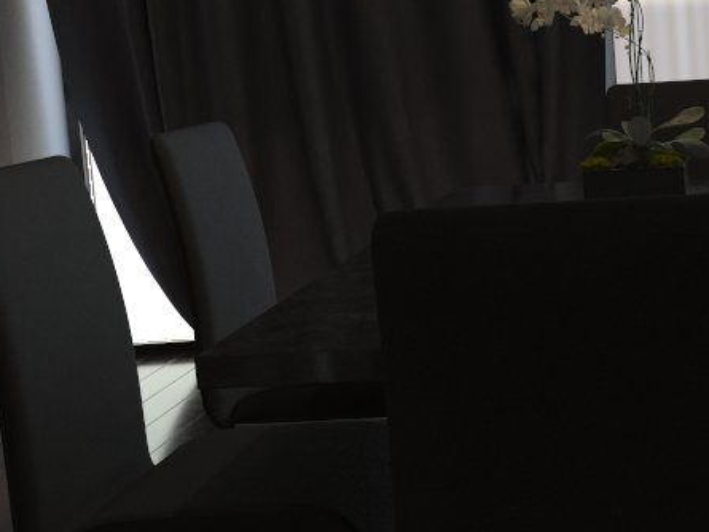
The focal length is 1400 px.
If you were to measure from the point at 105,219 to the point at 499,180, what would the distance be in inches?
58.4

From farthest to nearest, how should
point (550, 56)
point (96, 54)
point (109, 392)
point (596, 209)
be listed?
point (96, 54), point (550, 56), point (109, 392), point (596, 209)

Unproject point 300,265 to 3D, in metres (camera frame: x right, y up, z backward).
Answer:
(-0.18, 0.01, -4.99)

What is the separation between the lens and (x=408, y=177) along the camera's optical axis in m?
4.93

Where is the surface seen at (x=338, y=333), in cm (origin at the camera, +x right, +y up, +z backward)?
(-2, -8, -181)

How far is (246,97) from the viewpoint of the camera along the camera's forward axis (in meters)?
4.93

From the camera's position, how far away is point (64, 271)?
2.29 m

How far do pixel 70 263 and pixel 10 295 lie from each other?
0.18m

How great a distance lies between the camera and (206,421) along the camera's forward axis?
4.46 metres

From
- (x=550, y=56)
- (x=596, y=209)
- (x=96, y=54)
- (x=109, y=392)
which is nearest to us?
(x=596, y=209)

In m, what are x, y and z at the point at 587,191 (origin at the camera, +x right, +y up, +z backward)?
(0.33, 0.11, -2.03)

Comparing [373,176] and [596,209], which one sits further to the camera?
[373,176]

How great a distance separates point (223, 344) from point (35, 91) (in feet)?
11.5

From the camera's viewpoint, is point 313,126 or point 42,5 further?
point 42,5

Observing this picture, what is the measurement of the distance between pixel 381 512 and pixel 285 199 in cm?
296

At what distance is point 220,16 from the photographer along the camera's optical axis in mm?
4882

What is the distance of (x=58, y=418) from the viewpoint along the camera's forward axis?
87.1 inches

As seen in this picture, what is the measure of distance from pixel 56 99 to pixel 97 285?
3059 millimetres

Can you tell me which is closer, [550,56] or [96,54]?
[550,56]

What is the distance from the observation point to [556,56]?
189 inches

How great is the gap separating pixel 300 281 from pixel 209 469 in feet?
8.98

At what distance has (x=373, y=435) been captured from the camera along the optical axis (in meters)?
2.34

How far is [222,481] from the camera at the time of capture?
7.15 feet
